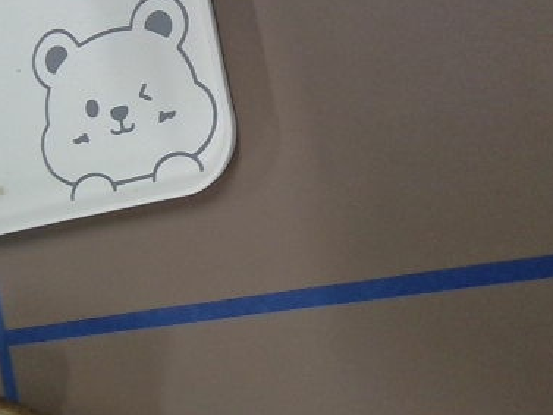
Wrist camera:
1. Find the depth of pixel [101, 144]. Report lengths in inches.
Looks like 15.0 in.
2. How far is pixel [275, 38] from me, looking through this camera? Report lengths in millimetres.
345 mm from the camera.
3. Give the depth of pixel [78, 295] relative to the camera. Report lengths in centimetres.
It's roughly 39.9 cm from the lens.
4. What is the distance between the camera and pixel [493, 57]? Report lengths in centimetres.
Maybe 31.5 cm.
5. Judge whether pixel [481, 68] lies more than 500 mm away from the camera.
nope
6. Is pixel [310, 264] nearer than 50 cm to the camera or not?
yep
